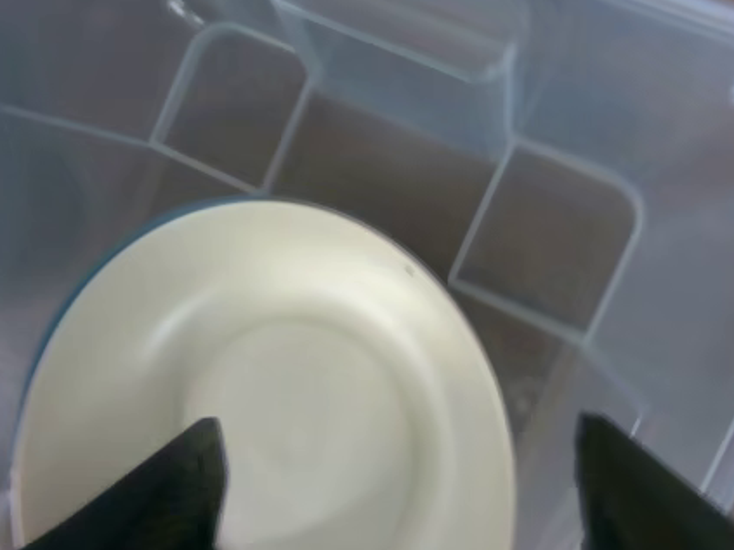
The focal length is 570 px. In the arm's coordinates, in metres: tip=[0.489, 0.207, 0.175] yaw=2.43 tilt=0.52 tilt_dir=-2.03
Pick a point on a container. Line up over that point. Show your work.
Container: at (613, 139)
Where the gripper would land: (436, 355)
Gap right in the image ~ 0.075 m
Gap up in the image ~ 0.091 m
Image right, in the arm's axes = (cos(yaw), sin(yaw)) = (cos(2.43), sin(2.43)) = (-0.757, 0.653)
Image up, in the arm's axes = (-sin(yaw), cos(yaw)) = (-0.653, -0.757)
Move = gap right * image right + gap up * image up = 0.075 * (-0.757, 0.653) + 0.091 * (-0.653, -0.757) = (-0.116, -0.020) m
Goal = tip + move = (0.489, 0.207) + (-0.116, -0.020) = (0.373, 0.187) m
Length of the move = sqrt((-0.116)**2 + (-0.020)**2) = 0.118 m
Lined up before moving (within 0.02 m)? 0.118 >= 0.02, so no
